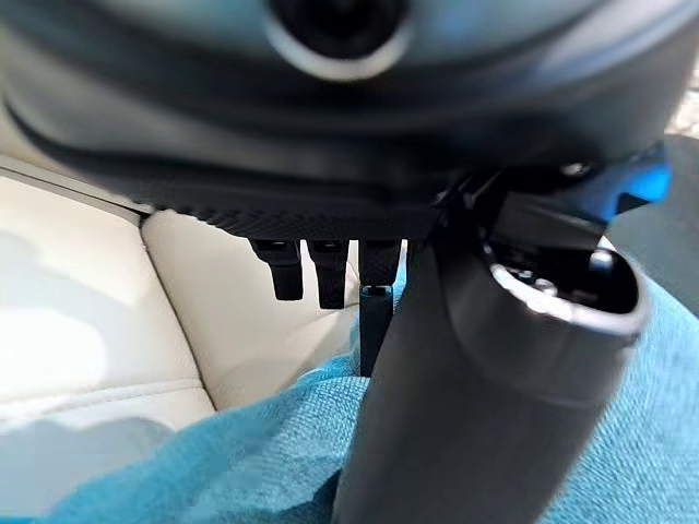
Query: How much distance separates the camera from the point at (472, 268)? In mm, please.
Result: 65 mm
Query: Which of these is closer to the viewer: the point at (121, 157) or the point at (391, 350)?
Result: the point at (121, 157)
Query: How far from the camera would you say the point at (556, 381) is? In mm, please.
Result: 62 mm
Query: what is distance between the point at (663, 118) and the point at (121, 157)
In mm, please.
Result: 96 mm
